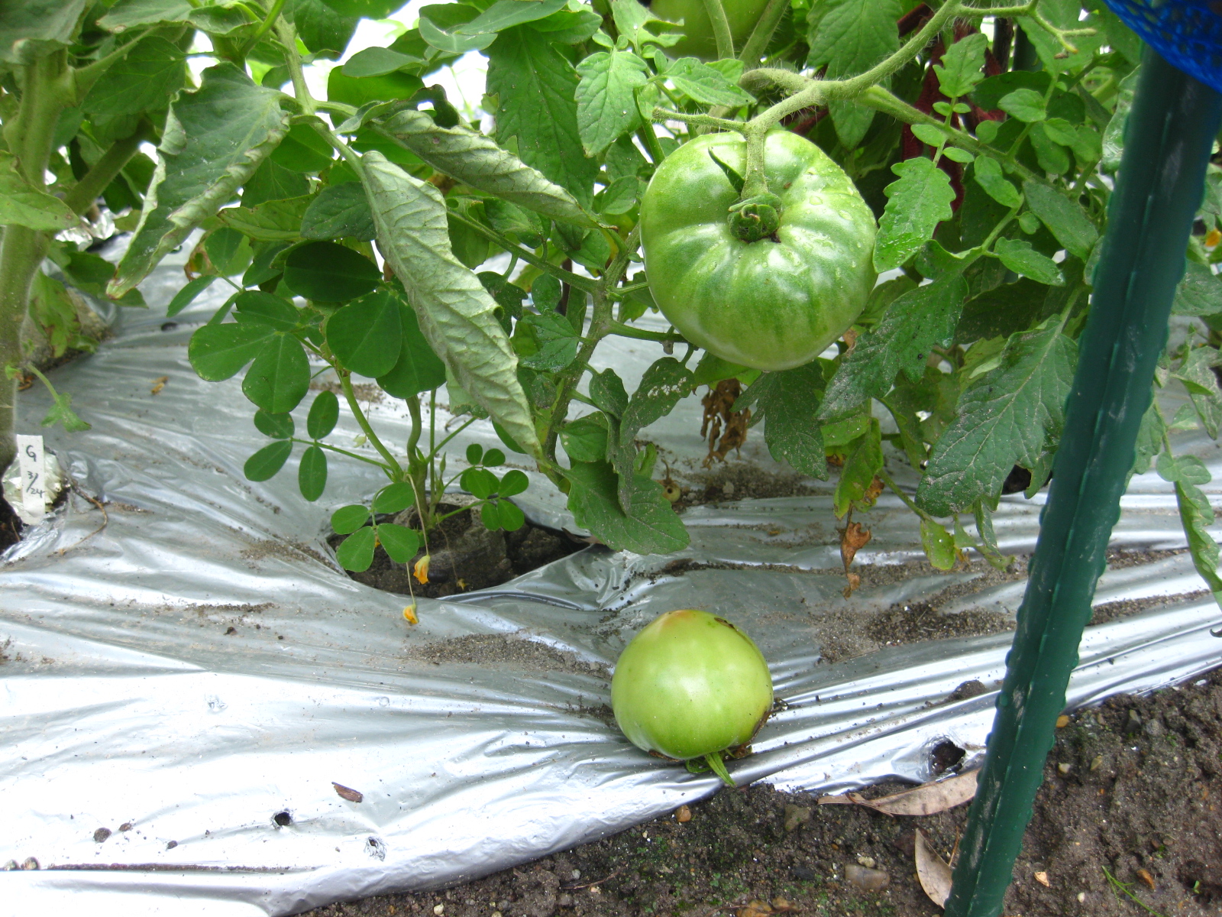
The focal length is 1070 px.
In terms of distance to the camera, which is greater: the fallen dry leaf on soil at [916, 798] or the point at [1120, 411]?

fallen dry leaf on soil at [916, 798]

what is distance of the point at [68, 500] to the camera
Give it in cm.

60.3

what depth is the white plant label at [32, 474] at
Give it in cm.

58.0

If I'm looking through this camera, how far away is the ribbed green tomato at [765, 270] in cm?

34.7

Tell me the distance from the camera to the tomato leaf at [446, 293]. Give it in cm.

35.1

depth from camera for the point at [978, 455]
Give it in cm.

37.8

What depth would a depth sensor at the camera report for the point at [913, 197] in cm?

35.7

